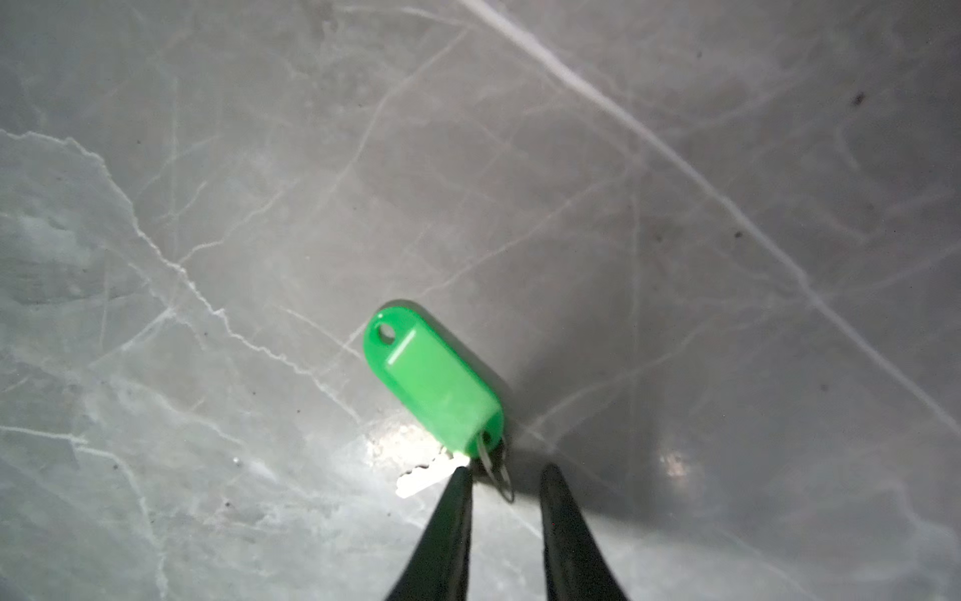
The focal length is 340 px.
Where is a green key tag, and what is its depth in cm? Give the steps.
Location: (412, 359)
Opposite edges: (372, 318), (495, 447)
Size in the image = sqrt((495 - 372)**2 + (447 - 318)**2) = 178 px
Actual size ~ 4.9 cm
Depth = focal length * actual size / size in the image = 340 * 4.9 / 178 = 9.4 cm
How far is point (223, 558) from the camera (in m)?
0.12
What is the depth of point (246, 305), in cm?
10.7
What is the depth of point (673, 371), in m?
0.09
